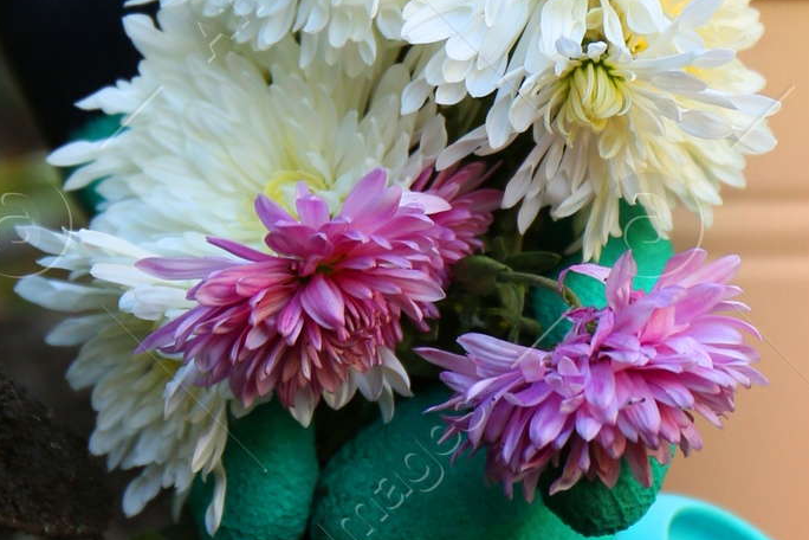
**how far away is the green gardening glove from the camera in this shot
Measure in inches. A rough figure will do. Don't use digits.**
Twenty-five inches.

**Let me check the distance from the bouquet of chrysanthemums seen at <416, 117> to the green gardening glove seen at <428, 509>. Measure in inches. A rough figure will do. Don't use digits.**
Three inches.

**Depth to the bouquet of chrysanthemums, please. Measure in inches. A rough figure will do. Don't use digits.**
Twenty-six inches.

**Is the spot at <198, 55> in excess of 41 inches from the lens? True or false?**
False.

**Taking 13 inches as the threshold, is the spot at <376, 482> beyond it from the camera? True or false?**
True.

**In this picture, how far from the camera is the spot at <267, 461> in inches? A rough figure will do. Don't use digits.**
Twenty-five inches.

